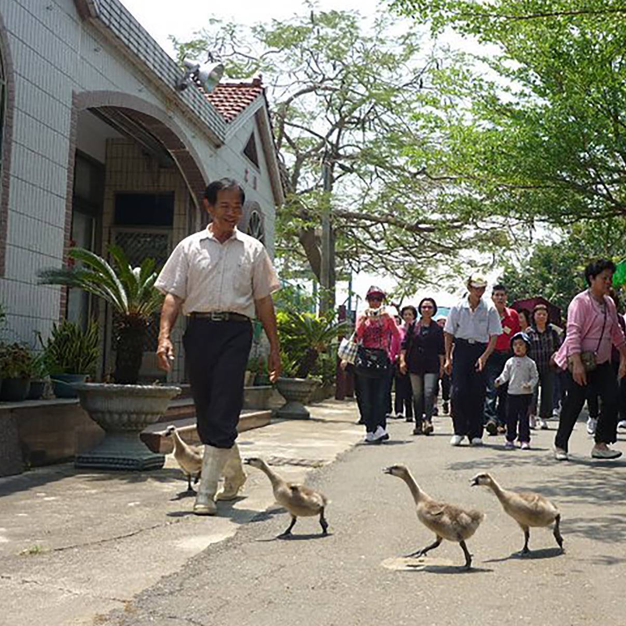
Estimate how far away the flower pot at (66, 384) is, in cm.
815.6
